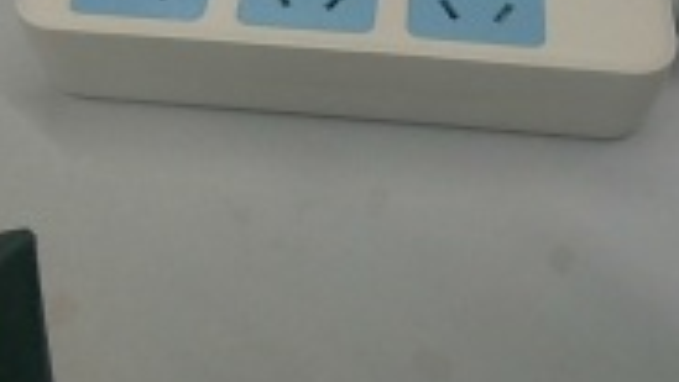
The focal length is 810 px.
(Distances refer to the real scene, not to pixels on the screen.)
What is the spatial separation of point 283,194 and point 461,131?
51mm

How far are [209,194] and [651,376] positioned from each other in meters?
0.114

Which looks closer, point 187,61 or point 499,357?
point 499,357

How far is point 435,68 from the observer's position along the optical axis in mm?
196

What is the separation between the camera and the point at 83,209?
0.204m

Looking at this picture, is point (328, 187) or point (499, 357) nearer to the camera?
point (499, 357)

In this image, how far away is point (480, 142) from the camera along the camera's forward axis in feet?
0.701

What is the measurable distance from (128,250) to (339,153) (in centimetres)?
5.9

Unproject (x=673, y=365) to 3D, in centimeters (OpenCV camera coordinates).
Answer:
(7.6, 4.0, 18.0)

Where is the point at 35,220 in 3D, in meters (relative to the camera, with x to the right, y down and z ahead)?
(-0.075, 0.007, 0.203)

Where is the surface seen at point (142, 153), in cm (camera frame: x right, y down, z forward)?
(-5.1, -1.0, 21.3)

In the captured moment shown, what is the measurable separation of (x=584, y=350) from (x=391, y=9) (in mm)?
94

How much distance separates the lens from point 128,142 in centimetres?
21.5

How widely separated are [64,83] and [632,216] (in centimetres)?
15.2

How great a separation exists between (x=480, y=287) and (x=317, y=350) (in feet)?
0.137

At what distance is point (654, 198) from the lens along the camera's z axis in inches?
8.03

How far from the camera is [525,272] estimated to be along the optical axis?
19.3 cm

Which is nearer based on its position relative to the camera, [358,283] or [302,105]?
[358,283]

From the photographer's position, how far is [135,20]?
0.653ft

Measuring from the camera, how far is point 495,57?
0.630 ft

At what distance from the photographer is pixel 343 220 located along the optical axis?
7.94 inches
